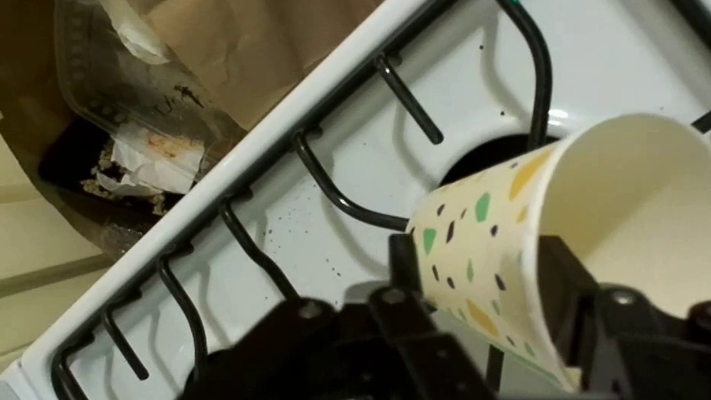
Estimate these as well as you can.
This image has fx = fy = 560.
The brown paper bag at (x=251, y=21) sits 472 mm from the camera.
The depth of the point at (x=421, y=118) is 254 mm.
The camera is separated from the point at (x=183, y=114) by 572 mm.
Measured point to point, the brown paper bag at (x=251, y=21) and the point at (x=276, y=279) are 260 mm apart.
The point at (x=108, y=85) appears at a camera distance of 606 mm.
